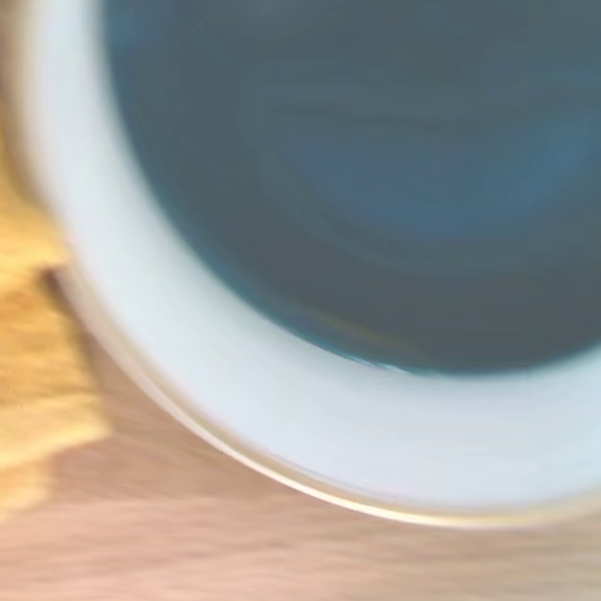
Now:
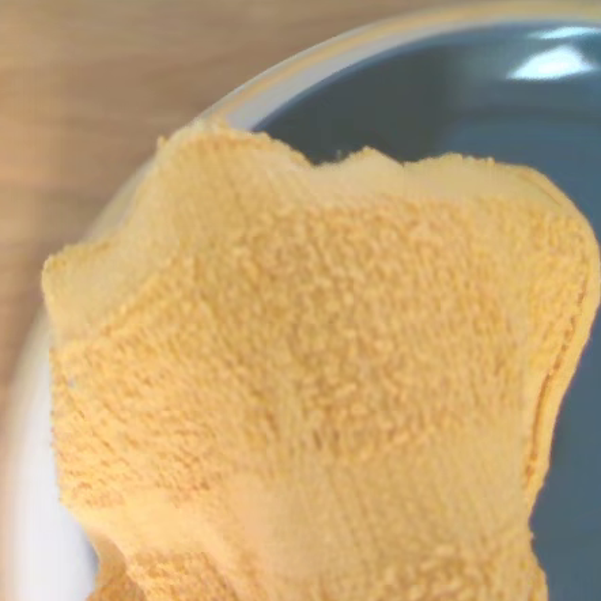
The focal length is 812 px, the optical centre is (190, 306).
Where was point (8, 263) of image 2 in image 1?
out of view
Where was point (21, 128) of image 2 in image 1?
out of view
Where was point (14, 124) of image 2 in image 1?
out of view
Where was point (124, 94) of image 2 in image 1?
out of view
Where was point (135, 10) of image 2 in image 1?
out of view
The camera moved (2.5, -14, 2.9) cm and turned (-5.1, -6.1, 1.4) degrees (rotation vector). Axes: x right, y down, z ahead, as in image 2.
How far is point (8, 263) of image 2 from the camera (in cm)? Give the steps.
Match in image 1: out of view, so can't triangulate
Depth: about 23.3 cm
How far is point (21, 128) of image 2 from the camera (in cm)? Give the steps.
Match in image 1: out of view, so can't triangulate
Depth: about 23.3 cm
